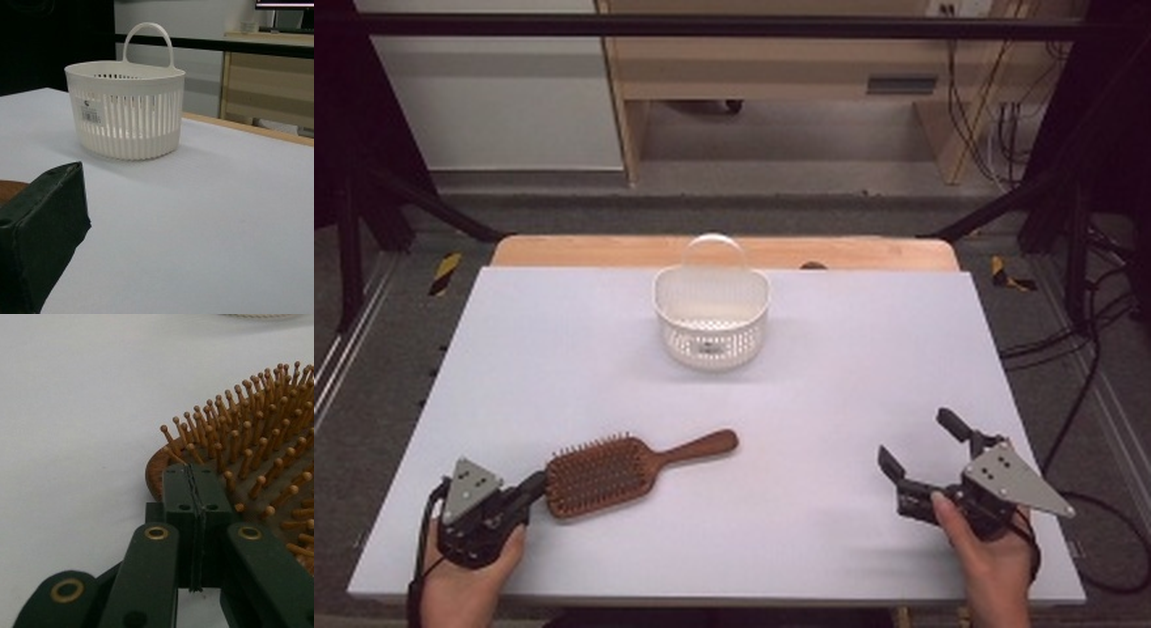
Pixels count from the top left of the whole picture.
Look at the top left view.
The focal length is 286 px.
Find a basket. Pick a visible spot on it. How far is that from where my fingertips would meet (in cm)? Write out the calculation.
Where the fingertips would meet: at (205, 173), depth ~ 11.2 cm
Basket: at (125, 111), depth ~ 32.0 cm
Forward = object depth - fingertip depth = 32.0 - 11.2 = 20.8 cm
Right of the fingertips ~ -7.4 cm
Down from the fingertips ~ -5.7 cm
Straight-line distance = sqrt(forward**2 + right**2 + down**2) = sqrt(20.8**2 + (-7.4)**2 + (-5.7)**2) = 22.8 cm
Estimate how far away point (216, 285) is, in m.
0.187
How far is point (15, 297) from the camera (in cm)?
6.2
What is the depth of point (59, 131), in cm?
43.6
